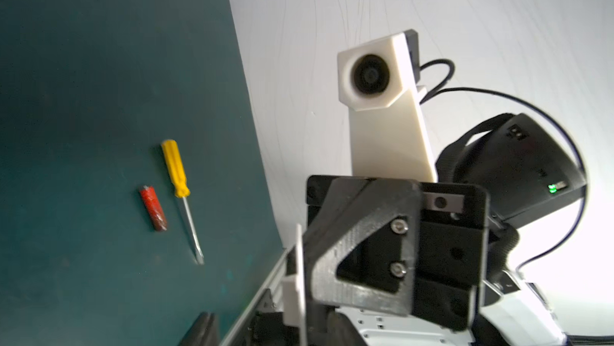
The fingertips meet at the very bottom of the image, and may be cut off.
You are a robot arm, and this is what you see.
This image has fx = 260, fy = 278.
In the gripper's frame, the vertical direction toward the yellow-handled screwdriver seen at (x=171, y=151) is down.
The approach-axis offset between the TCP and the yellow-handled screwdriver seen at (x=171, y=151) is 23.7 cm.
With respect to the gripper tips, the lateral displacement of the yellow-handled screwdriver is 12.7 cm left.
